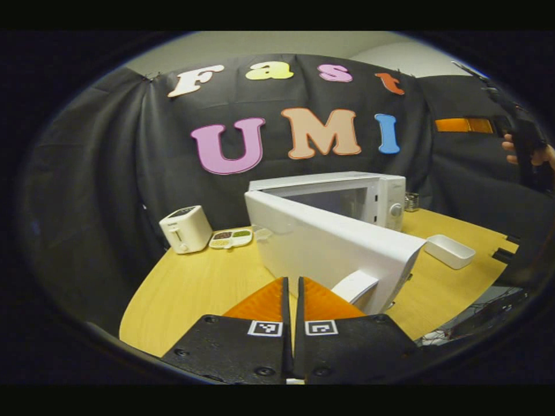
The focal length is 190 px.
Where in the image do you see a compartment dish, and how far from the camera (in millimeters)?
(231, 238), 641 millimeters

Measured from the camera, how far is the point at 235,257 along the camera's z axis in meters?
0.511

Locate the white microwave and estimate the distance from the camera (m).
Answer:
[339, 188], 0.422 m

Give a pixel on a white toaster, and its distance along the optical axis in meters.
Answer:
(185, 228), 0.528 meters

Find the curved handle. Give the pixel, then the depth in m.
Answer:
(354, 286), 0.126 m

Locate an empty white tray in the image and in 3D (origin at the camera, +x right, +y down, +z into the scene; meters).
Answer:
(448,251), at (0.377, 0.108, 0.265)

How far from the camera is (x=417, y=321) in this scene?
17.2 centimetres

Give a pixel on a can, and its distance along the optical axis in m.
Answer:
[412,201], 0.678 m

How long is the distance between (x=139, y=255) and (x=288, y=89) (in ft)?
3.450

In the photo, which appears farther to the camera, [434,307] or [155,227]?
[155,227]

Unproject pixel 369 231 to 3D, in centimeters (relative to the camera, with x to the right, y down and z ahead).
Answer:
(7.8, 2.3, 14.1)

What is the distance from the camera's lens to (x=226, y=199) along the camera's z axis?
0.763m

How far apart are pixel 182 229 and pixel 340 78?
982 mm

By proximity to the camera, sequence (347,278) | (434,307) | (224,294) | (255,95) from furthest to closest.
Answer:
(255,95), (224,294), (434,307), (347,278)

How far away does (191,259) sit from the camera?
51.7cm

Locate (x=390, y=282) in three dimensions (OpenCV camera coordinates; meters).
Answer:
(0.086, 0.066, 0.112)

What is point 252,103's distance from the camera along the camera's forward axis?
646 millimetres

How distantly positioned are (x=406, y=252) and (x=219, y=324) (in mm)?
127

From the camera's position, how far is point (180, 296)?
33.7 centimetres

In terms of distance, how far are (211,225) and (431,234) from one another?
87.5 centimetres

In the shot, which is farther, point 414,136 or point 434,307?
point 414,136

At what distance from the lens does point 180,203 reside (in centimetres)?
73.6

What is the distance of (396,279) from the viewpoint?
0.351ft
